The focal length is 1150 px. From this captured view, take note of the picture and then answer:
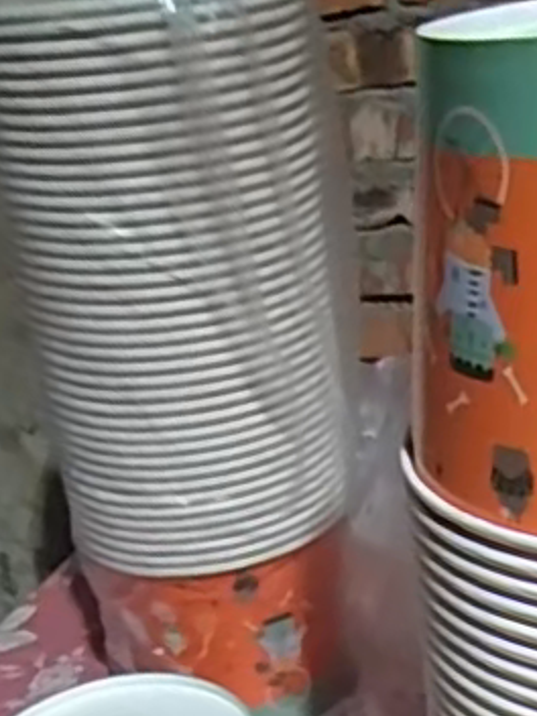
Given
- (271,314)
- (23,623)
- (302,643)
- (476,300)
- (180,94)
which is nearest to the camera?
(476,300)

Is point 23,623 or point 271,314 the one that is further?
point 23,623

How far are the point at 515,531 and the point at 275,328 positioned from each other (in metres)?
0.287

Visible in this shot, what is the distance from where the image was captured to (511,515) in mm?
329

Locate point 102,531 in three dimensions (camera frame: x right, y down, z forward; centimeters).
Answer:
(-9.3, 9.8, 65.1)

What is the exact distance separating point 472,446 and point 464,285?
4.7 centimetres

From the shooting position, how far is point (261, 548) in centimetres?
64.6

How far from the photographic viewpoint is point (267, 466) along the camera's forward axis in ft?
2.065

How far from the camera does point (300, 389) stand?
628 millimetres

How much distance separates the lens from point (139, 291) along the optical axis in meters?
0.583

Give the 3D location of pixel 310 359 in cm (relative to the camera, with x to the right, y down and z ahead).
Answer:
(2.3, 0.1, 62.7)

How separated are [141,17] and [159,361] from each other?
165mm

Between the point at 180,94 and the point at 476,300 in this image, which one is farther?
the point at 180,94

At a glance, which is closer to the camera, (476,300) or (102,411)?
(476,300)

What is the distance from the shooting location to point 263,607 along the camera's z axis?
0.660 meters

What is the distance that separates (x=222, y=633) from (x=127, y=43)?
32.4 centimetres

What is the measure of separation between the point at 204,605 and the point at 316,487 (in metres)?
0.092

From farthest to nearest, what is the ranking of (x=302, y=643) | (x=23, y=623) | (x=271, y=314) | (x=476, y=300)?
(x=23, y=623)
(x=302, y=643)
(x=271, y=314)
(x=476, y=300)

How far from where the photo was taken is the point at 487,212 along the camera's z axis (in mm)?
315

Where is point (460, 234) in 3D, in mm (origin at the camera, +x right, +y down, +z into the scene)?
(53, -34, 323)

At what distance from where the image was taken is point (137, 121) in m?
0.552

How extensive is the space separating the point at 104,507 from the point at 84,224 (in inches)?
6.28

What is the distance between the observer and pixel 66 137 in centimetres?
56.2
